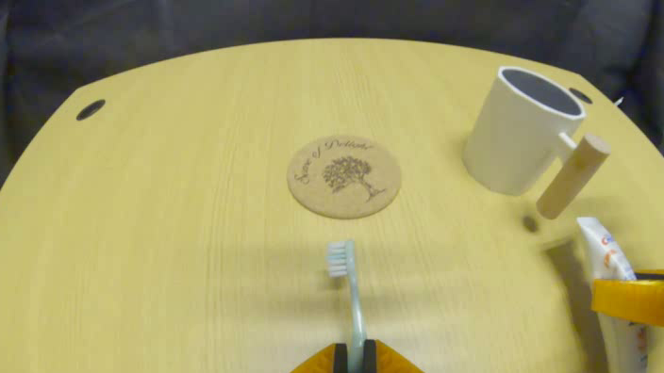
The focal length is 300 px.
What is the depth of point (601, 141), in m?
0.136
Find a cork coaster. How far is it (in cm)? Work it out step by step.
Pixel: (343, 172)
Endpoints: (288, 177), (401, 177)
Size in pixels = 401 - 288 = 113 px
Real size ≈ 9.2 cm
Distance from the camera = focal length × real size / size in pixels = 300 × 9.2 / 113 = 24.4 cm
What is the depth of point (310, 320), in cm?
17.5
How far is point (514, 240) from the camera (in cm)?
21.5
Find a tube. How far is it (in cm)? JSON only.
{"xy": [607, 252], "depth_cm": 13.8}
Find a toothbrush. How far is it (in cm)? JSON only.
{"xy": [340, 254], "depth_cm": 17.4}
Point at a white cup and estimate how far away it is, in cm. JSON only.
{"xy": [532, 113], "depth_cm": 16.4}
